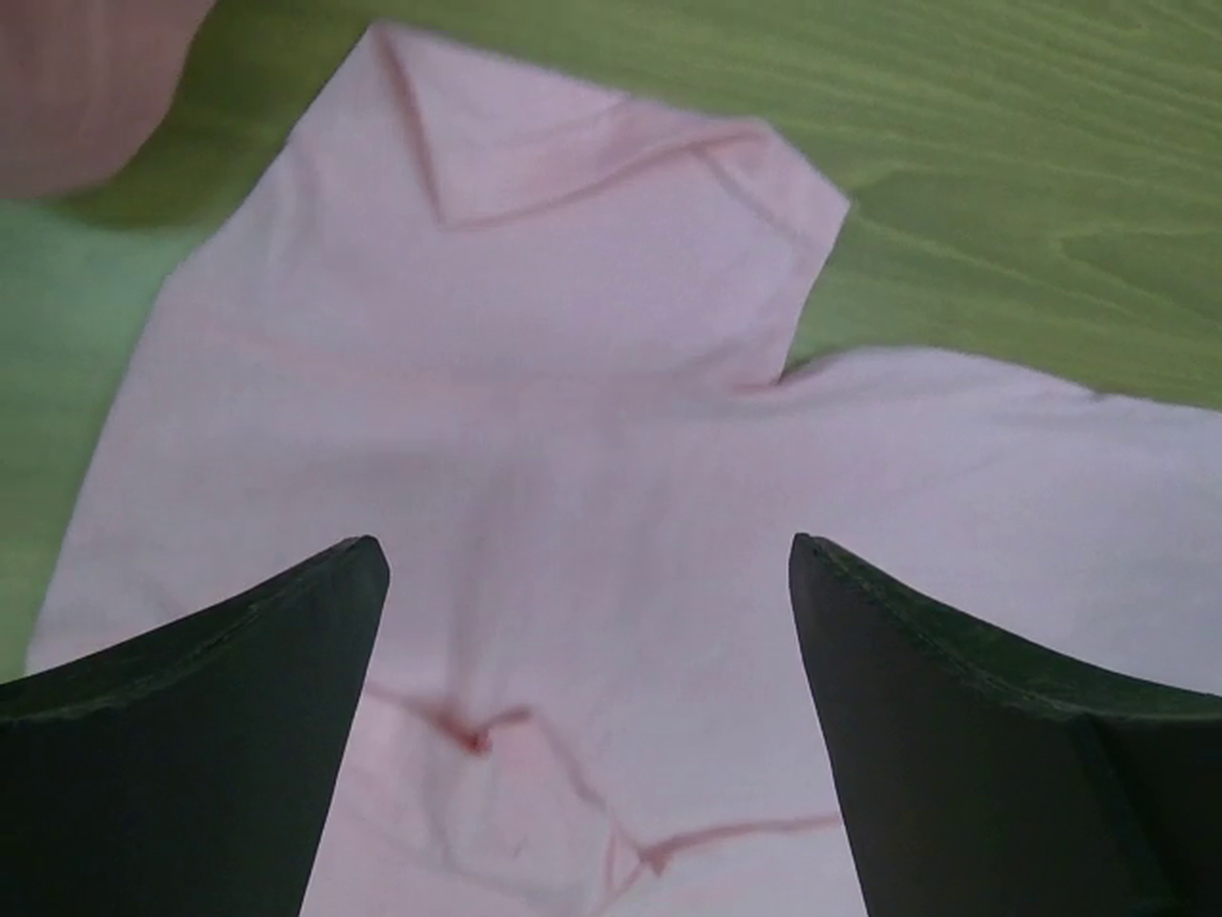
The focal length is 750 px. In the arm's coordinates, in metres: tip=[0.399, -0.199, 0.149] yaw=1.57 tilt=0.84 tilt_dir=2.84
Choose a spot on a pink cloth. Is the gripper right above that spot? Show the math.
Pink cloth: pixel (482, 335)
Where the gripper would land: (491, 483)
Error right in the image ≈ -0.003 m
Error up in the image ≈ 0.053 m
Image right, in the arm's axes = (cos(yaw), sin(yaw)) = (cos(1.57), sin(1.57)) = (0.001, 1.000)
Image up, in the arm's axes = (-sin(yaw), cos(yaw)) = (-1.000, 0.001)
Move = error right × image right + error up × image up = -0.003 × (0.001, 1.000) + 0.053 × (-1.000, 0.001) = (-0.053, -0.003) m
Target = tip + move = (0.399, -0.199) + (-0.053, -0.003) = (0.346, -0.202) m
Length of the move = √((-0.053)² + (-0.003)²) = 0.053 m
Lined up (within 0.02 m)? 0.053 ≥ 0.02, so no
